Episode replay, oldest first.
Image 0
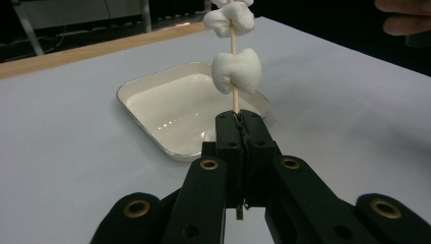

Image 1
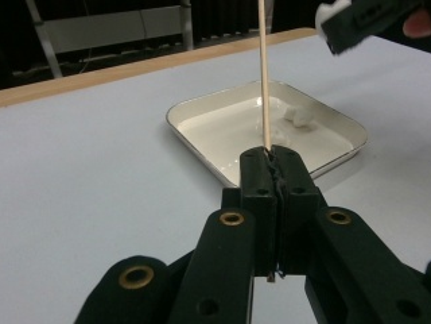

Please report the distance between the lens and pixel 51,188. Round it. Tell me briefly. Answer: 9 inches or so.
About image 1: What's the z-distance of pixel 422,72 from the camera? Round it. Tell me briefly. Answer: Roughly 16 inches.
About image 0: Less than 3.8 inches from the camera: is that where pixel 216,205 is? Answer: yes
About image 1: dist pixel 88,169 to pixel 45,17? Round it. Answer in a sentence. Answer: I get 63 inches.
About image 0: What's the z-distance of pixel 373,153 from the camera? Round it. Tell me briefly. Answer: Around 10 inches.
